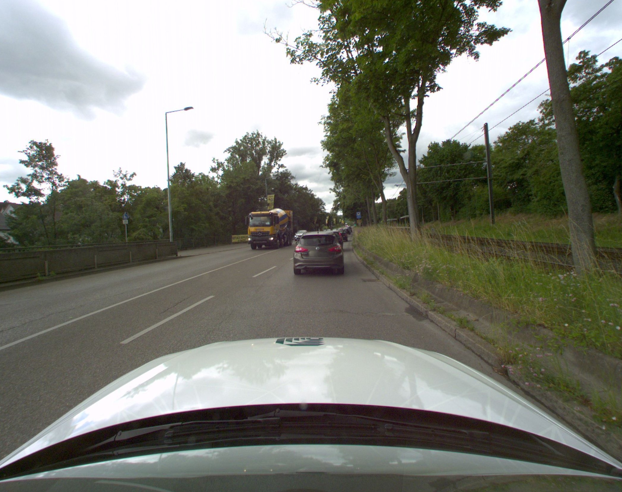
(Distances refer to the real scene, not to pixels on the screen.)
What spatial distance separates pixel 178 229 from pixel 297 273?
82.2ft

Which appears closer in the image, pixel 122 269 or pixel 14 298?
pixel 14 298

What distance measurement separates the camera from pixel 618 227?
16.0 m

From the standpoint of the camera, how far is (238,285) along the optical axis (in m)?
8.29

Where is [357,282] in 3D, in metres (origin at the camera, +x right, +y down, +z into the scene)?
(1.31, 1.03, 8.54)

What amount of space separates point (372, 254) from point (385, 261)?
300 centimetres

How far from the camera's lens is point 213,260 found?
15.9 metres

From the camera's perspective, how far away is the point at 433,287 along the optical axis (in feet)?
19.7

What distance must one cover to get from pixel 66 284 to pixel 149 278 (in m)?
2.29

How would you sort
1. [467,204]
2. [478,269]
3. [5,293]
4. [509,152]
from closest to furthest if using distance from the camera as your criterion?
[478,269], [5,293], [509,152], [467,204]

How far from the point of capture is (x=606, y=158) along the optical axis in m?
17.5

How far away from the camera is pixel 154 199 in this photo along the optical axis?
27.4 metres

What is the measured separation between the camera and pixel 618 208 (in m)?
18.6

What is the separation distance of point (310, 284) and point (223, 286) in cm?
248

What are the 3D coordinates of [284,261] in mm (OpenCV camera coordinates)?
(-1402, 753, 14724)

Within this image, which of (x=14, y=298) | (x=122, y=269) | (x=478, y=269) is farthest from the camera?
(x=122, y=269)

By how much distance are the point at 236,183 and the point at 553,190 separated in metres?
36.1

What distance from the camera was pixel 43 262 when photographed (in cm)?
950

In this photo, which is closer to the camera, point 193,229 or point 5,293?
point 5,293

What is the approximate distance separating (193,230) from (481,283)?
3016 cm

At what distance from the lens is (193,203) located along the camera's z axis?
31.9m

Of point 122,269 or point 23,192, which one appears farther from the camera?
point 23,192

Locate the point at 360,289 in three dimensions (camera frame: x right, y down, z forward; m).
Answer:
(1.23, 1.07, 7.46)
